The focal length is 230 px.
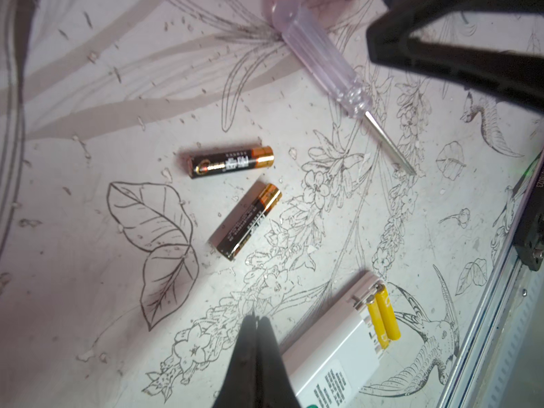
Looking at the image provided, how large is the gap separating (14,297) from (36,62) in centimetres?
8.4

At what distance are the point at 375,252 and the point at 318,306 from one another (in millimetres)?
61

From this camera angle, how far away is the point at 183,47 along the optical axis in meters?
0.102

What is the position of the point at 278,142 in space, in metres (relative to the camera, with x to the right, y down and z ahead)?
(0.003, -0.033, 0.131)

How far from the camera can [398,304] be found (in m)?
0.202

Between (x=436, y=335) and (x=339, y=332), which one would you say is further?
(x=436, y=335)

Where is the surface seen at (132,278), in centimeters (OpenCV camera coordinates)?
(-6.4, 3.2, 10.1)

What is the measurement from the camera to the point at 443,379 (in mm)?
253

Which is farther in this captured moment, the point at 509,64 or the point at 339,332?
the point at 339,332

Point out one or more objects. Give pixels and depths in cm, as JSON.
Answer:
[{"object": "white remote control", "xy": [330, 353], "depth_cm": 14.1}]

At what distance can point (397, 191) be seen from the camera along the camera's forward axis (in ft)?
0.613

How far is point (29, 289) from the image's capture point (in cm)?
8.3

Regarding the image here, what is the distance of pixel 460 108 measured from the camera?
0.722 feet

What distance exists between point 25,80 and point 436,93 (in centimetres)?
26.2

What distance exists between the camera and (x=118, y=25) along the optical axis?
3.50 inches

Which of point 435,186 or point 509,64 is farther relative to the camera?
point 435,186

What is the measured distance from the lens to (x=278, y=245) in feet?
0.449

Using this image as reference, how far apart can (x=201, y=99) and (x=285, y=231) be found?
0.081 m
